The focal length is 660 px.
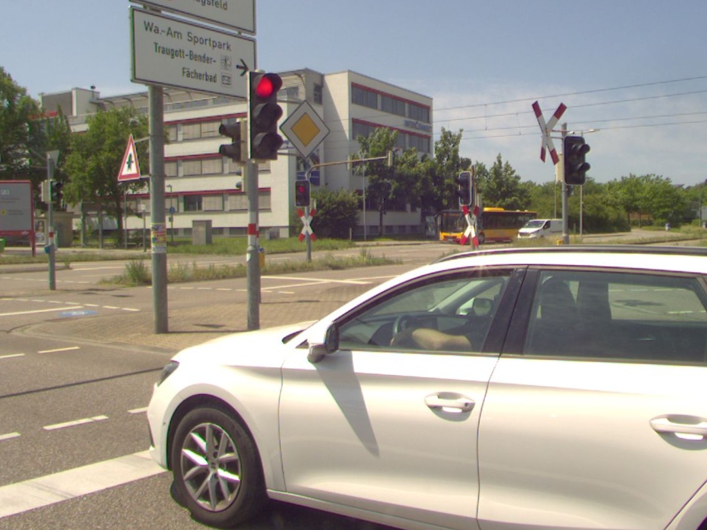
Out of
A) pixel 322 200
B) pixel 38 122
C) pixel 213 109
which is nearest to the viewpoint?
pixel 322 200

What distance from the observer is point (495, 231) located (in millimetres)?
56742

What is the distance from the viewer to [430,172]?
65.5 m

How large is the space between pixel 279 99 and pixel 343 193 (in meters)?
47.2

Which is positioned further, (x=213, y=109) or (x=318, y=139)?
(x=213, y=109)

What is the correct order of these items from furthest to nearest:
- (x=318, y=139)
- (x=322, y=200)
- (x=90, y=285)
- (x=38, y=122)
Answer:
(x=38, y=122) → (x=322, y=200) → (x=90, y=285) → (x=318, y=139)

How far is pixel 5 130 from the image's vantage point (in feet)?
191

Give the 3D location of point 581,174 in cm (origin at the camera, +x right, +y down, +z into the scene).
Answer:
(482, -184, 1369)

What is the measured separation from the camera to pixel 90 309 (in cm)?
1404

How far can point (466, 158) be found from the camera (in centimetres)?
6607

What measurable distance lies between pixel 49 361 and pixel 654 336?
7315 millimetres

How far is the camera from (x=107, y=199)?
52.0 meters

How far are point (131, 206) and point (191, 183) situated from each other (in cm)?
920

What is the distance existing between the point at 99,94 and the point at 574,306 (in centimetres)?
7809

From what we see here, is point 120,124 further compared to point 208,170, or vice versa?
point 208,170

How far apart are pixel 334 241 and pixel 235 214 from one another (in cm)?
1449

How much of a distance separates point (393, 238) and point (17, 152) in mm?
35006

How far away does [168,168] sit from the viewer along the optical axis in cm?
6321

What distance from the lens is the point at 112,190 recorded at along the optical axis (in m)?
51.1

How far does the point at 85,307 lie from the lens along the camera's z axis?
14.4 metres

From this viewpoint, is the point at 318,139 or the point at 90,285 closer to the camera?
the point at 318,139

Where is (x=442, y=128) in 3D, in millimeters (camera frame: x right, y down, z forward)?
(9108, -13374, 66643)

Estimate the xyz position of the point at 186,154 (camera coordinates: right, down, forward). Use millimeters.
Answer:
(-15217, -9790, 61728)
